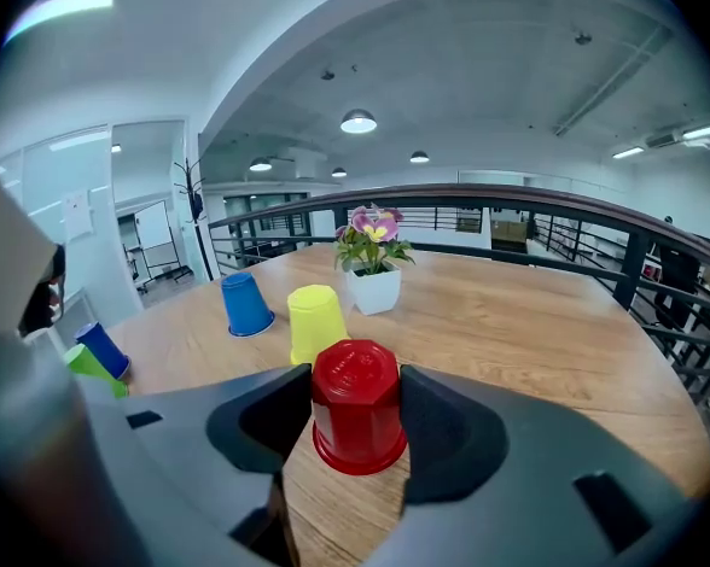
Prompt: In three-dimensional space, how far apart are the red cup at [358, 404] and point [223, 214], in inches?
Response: They're about 230.1in apart.

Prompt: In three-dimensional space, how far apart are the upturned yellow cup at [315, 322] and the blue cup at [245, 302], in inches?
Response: They're about 5.1in apart.

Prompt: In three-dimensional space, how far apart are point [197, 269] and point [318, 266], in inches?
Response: They're about 108.4in apart.

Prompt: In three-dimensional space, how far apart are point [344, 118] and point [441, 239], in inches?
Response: They're about 169.8in apart.

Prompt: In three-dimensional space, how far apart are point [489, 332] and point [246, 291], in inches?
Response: They're about 13.0in apart.

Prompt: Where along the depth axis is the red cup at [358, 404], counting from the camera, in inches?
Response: I'd say 2.4in.

